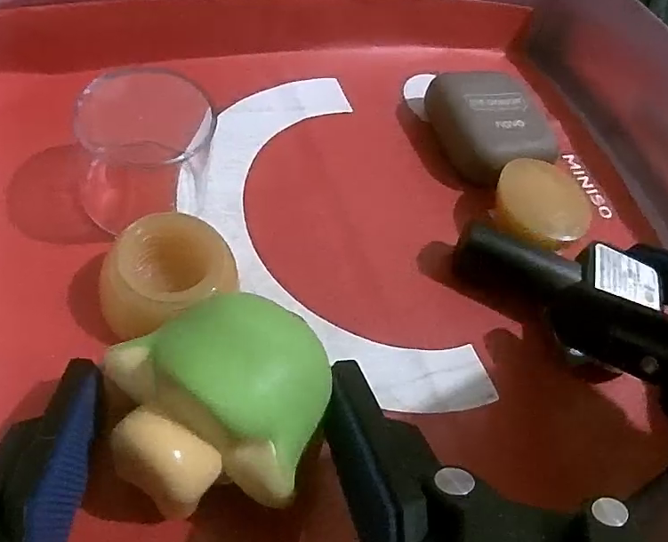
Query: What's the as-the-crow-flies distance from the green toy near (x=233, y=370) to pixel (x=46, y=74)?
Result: 5.9 inches.
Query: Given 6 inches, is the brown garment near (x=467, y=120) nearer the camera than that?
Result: I don't see any brown garment in this image.
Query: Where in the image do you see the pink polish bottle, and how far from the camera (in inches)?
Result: I don't see the pink polish bottle anywhere in the frame.
